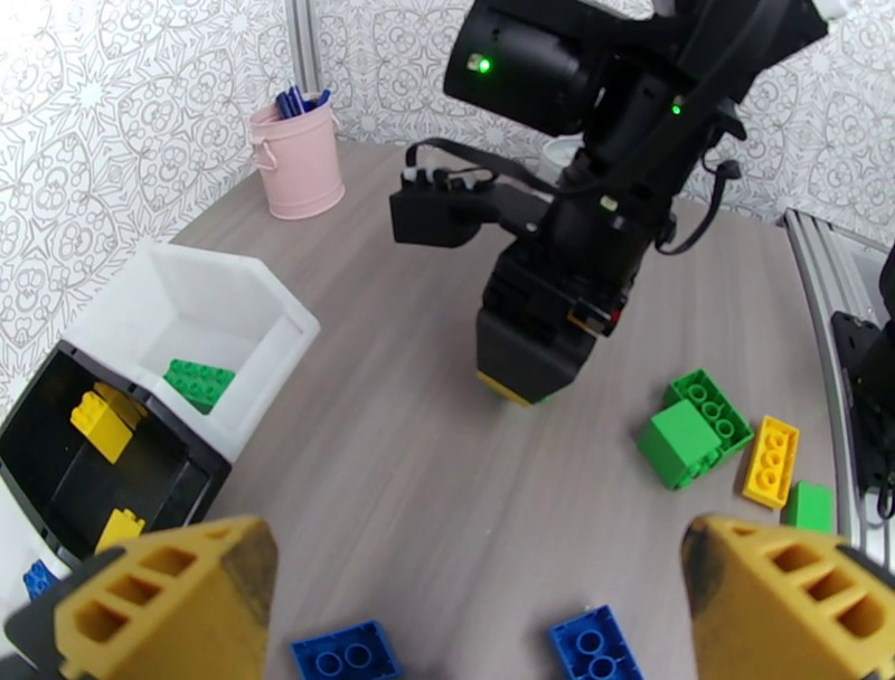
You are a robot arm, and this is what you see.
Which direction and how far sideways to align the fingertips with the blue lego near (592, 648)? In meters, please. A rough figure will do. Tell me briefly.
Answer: Roughly 0.06 meters to the right.
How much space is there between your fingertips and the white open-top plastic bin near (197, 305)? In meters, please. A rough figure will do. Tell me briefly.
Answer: Estimated at 0.35 meters.
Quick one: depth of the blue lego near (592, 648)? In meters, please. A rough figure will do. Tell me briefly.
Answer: I'd estimate 0.18 meters.
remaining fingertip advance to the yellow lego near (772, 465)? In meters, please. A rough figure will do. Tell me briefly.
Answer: 0.12 meters from the fingertips.
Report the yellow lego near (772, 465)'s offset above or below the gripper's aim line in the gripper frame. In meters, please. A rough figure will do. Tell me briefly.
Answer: It's 0.11 meters down.
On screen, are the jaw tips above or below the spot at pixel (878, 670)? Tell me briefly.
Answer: In the photo, the jaw tips are above the spot at pixel (878, 670).
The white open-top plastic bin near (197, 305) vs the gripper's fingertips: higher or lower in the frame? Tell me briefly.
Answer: The white open-top plastic bin near (197, 305) is higher in the frame.
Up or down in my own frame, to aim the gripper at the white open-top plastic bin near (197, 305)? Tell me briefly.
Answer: Go down.
